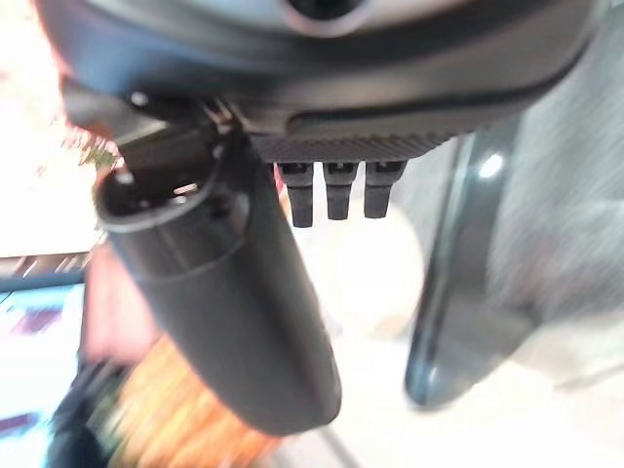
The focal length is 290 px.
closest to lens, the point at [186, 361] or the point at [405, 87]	the point at [405, 87]
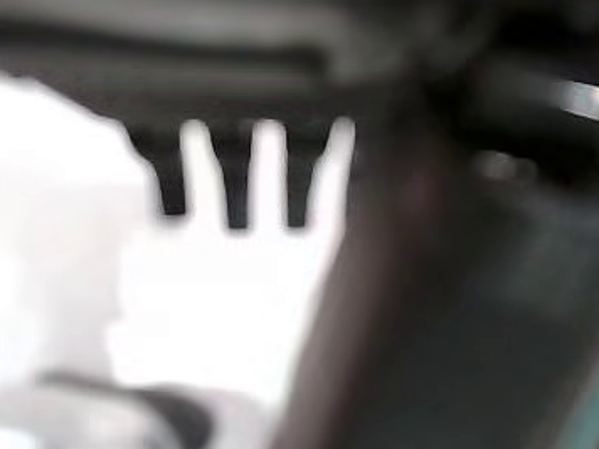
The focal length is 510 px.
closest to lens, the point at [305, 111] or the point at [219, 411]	the point at [305, 111]
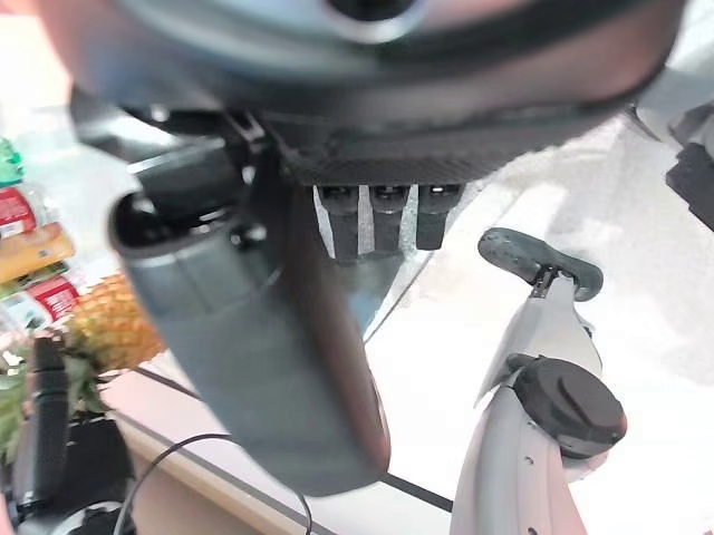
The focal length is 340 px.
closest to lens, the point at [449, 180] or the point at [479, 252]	the point at [449, 180]
